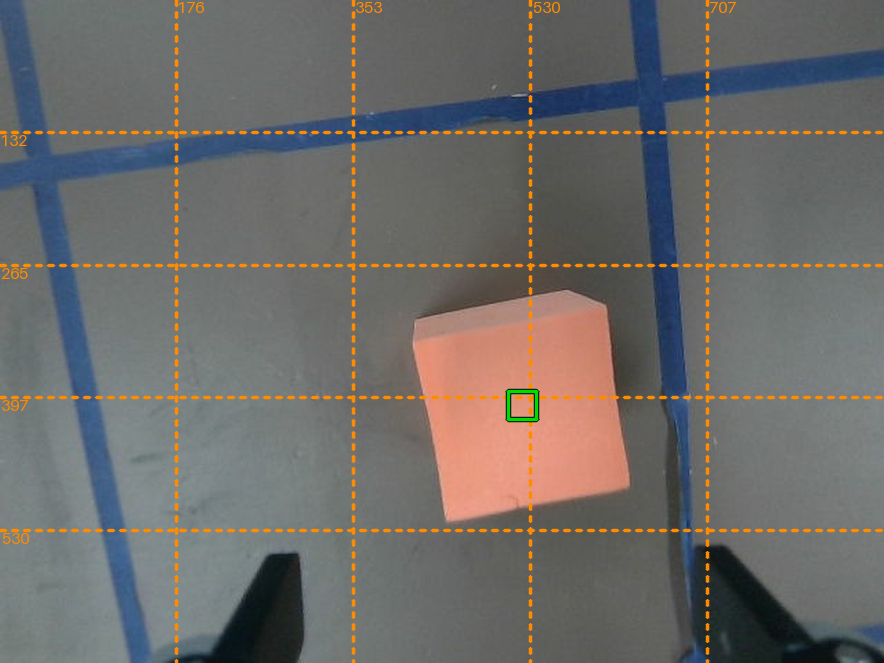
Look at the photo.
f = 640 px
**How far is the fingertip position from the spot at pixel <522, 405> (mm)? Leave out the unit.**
56

